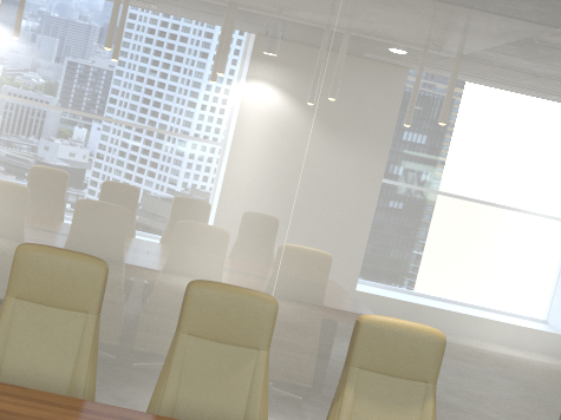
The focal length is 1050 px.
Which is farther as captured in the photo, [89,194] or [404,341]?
[89,194]

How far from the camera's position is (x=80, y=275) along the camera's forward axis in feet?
15.2

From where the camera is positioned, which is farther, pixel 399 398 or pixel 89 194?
pixel 89 194

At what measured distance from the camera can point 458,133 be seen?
6.60 metres

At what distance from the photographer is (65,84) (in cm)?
631

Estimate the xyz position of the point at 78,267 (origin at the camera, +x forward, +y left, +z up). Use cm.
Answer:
(463, 90, -26)

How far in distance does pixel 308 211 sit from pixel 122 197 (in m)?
1.16

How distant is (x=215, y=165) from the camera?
6447 mm

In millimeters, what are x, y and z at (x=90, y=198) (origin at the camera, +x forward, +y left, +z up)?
(6374, 1167, 71)

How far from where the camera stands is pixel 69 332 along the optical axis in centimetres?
463

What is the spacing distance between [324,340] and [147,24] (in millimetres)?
2235

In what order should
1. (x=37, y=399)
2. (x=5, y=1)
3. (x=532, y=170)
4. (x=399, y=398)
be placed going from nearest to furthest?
1. (x=37, y=399)
2. (x=399, y=398)
3. (x=5, y=1)
4. (x=532, y=170)

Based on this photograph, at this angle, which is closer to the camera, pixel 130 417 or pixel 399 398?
pixel 130 417

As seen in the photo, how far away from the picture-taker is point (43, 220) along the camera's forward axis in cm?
635

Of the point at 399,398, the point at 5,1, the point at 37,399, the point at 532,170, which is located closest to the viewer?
the point at 37,399

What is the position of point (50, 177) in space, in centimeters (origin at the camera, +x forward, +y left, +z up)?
(634, 141, 20)

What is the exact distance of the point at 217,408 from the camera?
184 inches

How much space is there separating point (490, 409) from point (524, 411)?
0.22 metres

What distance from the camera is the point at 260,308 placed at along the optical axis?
15.6ft

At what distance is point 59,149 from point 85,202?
1.18ft

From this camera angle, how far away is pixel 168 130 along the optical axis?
21.0 ft

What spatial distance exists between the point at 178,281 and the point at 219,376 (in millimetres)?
1834

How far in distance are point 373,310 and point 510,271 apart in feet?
2.91
